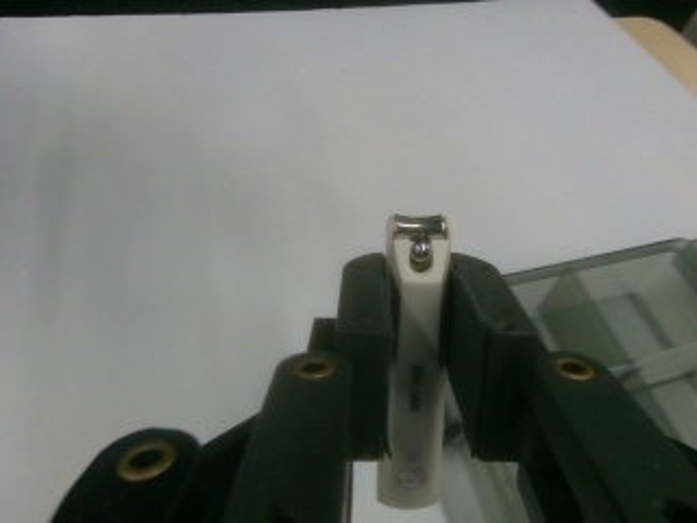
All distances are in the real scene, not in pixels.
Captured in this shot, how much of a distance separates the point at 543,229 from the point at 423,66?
6.60 inches

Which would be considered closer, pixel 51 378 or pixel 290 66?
pixel 51 378

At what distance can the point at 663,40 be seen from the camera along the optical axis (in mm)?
449

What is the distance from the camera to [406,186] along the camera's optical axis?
27.7 centimetres

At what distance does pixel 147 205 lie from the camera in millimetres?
257

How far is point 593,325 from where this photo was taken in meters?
0.186

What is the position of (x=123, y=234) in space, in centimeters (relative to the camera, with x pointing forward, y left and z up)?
(24.4, 11.4, 1.4)

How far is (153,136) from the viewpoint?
290 mm

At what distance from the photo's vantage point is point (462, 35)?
386 millimetres

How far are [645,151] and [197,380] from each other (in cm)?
31.3

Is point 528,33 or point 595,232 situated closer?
point 595,232

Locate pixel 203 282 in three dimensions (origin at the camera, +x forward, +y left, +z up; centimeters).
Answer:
(23.0, 6.9, -1.0)

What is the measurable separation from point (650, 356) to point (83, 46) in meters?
0.392

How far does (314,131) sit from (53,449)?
21.5cm

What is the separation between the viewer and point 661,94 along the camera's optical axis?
35.4cm

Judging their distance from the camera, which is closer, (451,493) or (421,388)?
(421,388)

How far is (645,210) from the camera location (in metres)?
0.277

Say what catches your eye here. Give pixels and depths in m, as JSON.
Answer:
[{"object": "nail clipper", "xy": [417, 360], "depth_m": 0.087}]
